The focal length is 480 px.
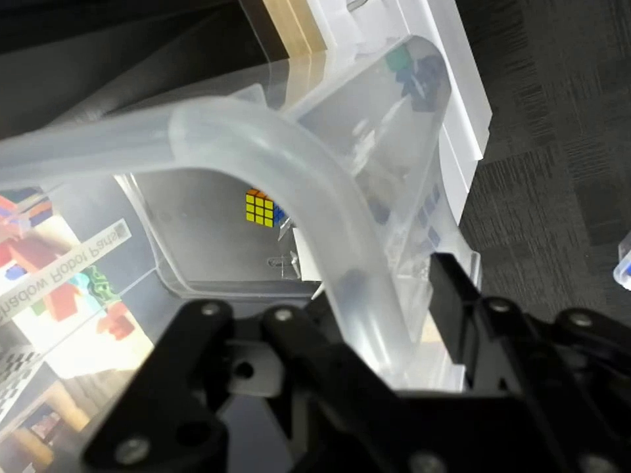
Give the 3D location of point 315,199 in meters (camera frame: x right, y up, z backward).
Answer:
(0.000, 0.010, -0.135)

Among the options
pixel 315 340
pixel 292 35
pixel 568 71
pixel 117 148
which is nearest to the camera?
pixel 315 340

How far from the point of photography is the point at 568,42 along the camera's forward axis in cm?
114.3

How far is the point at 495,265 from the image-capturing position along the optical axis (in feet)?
4.93

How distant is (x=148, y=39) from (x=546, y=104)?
3.651 feet

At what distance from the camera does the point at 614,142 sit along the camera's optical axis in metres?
1.21

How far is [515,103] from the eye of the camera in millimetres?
1249

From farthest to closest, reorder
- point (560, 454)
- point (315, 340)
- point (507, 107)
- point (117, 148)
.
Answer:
point (507, 107) > point (117, 148) > point (315, 340) > point (560, 454)

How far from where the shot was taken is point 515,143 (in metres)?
1.30

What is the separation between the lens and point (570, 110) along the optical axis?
1211 millimetres

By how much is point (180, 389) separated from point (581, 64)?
4.341ft

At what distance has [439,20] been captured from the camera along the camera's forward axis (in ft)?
2.96

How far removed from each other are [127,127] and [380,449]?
4.57 inches

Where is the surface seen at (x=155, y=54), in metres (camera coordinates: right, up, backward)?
(-0.150, 0.170, -0.450)

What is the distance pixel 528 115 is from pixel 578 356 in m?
1.30

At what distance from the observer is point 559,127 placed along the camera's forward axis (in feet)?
4.08

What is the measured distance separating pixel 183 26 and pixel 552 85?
3.502 feet

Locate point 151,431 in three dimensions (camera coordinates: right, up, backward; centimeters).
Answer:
(-2.8, -3.4, -8.3)

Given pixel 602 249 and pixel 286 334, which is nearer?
pixel 286 334

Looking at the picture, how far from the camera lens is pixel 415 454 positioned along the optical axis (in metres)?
0.07

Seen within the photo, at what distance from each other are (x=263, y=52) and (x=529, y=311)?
35.3 cm

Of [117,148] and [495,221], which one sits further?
[495,221]

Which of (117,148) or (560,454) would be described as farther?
(117,148)
